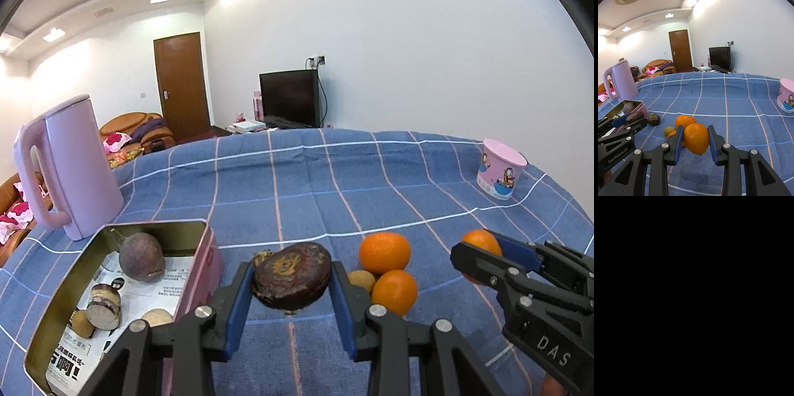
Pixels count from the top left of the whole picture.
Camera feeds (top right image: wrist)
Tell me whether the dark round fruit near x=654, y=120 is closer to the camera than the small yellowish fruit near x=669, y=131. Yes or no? no
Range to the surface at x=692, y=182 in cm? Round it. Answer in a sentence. Looking through the camera, the surface at x=692, y=182 is about 10 cm away.
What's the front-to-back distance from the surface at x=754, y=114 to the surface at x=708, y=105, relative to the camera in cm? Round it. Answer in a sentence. The depth of the surface at x=708, y=105 exceeds that of the surface at x=754, y=114 by 7 cm.
